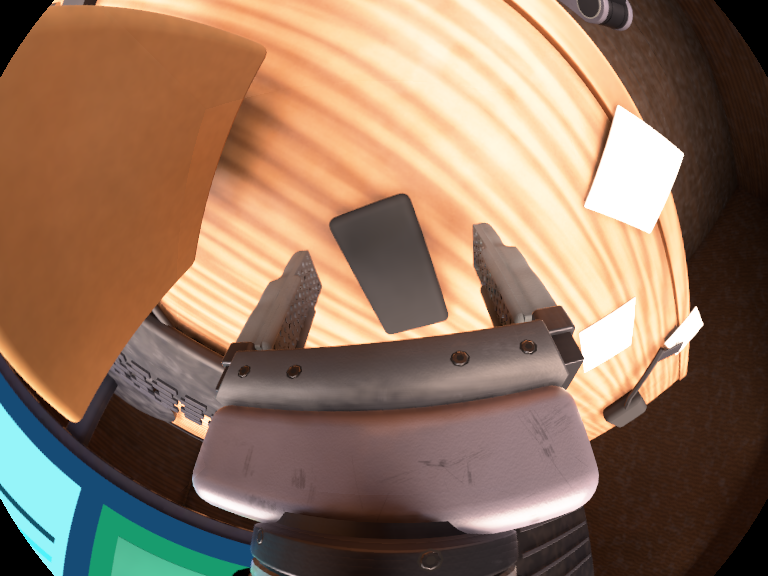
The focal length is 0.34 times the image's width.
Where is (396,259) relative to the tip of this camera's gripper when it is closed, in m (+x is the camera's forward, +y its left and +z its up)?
(0.036, -0.004, 0.002)

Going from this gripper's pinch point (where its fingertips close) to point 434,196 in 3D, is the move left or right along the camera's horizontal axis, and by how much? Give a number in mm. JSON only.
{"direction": "right", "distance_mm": 30}

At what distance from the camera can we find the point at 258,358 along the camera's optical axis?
0.072 meters

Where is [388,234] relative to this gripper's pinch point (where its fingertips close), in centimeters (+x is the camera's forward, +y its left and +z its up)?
(2.5, 0.2, 1.8)

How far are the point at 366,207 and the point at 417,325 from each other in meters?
0.112

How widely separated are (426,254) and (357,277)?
2.16 inches

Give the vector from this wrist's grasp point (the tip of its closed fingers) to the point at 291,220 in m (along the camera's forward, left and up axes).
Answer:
(0.032, 0.074, 0.032)

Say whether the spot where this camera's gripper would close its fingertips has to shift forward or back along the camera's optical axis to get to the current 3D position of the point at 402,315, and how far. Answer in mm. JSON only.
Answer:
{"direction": "forward", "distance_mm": 69}

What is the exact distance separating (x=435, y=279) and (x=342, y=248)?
0.074 metres

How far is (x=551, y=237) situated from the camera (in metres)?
0.183

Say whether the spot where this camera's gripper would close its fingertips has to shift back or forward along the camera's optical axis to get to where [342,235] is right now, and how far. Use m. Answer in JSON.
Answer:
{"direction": "forward", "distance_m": 0.026}

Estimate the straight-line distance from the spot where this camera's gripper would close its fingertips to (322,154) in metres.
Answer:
0.083

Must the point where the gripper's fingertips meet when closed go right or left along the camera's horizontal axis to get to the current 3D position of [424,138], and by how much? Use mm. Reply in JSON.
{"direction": "right", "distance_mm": 21}

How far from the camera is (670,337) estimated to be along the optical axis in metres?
0.251

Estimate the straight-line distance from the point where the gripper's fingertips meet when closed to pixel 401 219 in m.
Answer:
0.033

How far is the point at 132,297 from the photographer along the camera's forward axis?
7.5 cm

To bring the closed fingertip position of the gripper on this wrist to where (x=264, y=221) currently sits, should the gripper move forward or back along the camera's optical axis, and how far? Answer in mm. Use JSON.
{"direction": "forward", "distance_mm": 32}

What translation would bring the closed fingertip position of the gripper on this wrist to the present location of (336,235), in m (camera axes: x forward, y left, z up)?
(0.027, 0.038, 0.018)

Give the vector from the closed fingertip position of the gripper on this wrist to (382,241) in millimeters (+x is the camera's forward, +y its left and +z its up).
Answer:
(28, 6, 14)

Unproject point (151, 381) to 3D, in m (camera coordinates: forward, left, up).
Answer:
(0.321, 0.416, -0.167)
